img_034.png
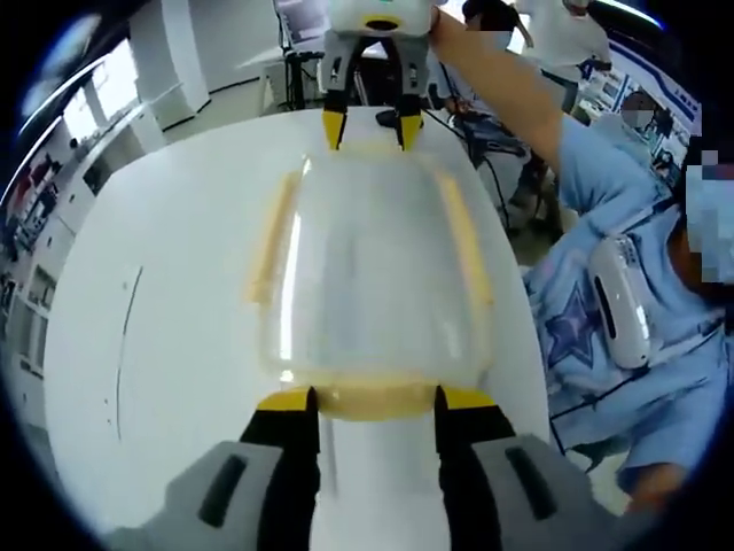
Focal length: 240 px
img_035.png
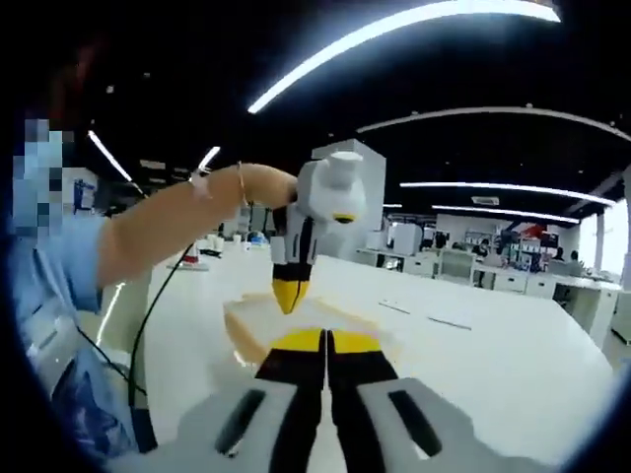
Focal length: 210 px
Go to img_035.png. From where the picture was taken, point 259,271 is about 81.3 cm away.
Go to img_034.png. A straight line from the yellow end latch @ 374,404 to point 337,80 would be 24.7 cm long.
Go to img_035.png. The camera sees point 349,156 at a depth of 20.1 cm.
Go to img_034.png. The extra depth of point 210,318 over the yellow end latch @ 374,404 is 12.3 cm.
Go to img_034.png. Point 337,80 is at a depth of 16.5 cm.
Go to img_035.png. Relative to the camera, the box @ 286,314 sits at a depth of 24.4 cm.
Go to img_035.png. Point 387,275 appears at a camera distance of 103.7 cm.
